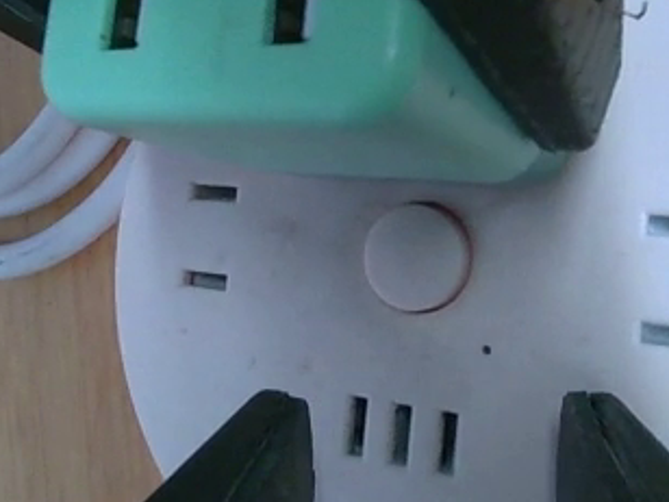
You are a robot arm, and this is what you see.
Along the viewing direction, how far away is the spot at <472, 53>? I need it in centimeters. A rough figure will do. approximately 7 centimeters
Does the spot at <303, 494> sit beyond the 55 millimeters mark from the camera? yes
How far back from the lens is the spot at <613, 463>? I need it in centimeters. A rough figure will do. approximately 8 centimeters
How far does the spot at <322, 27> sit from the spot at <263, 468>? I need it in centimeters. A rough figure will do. approximately 4 centimeters
